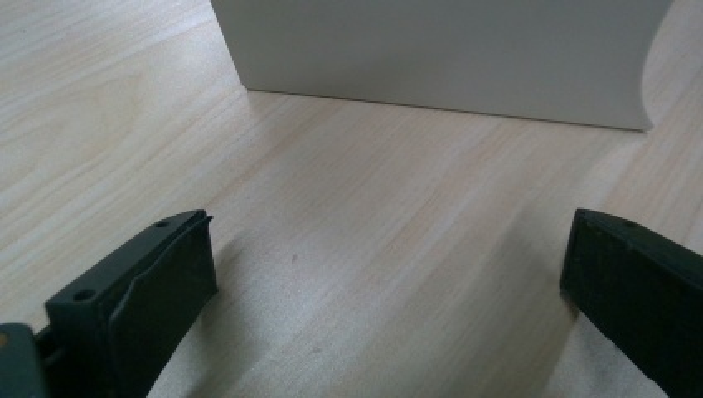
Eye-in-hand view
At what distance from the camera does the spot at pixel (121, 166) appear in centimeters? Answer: 11.6 cm
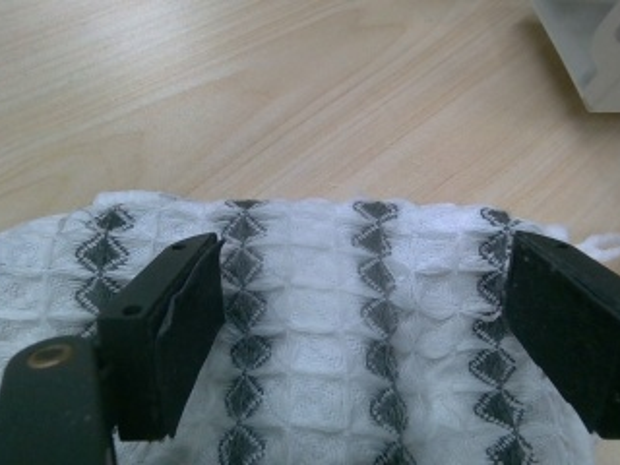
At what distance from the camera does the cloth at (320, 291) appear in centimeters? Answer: 11.2 cm
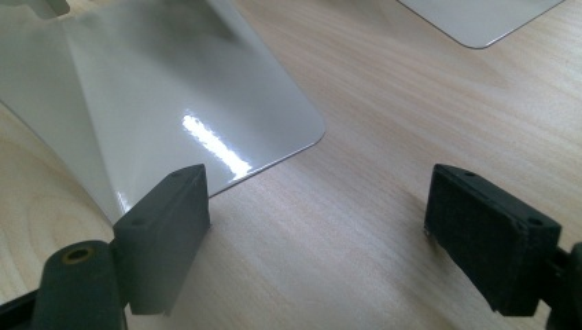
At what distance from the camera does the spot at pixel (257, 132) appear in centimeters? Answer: 12.3 cm
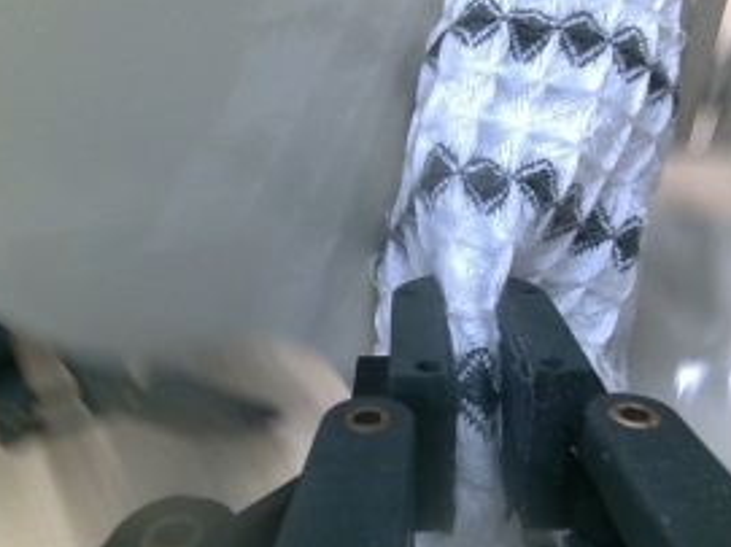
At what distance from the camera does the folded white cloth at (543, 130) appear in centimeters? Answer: 11.2 cm
